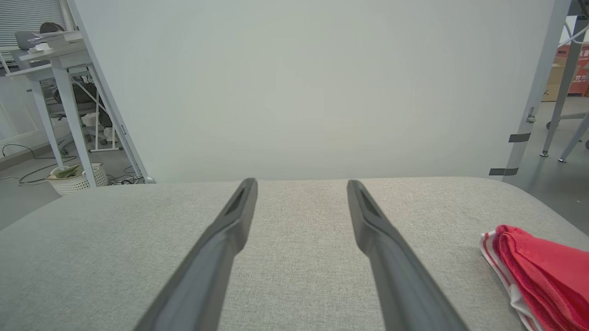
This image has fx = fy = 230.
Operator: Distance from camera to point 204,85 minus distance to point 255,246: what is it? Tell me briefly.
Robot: Around 33.9 centimeters deeper.
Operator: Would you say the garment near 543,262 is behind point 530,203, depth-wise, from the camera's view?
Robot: No.
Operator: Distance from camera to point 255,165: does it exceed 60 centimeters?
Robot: Yes.
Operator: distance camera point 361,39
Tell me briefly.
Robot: Somewhere near 51.0 centimeters.
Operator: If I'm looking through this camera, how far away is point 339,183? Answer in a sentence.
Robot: Its depth is about 47.8 centimeters.
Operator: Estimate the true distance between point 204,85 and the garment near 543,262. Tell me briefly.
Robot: Around 74.5 centimeters.
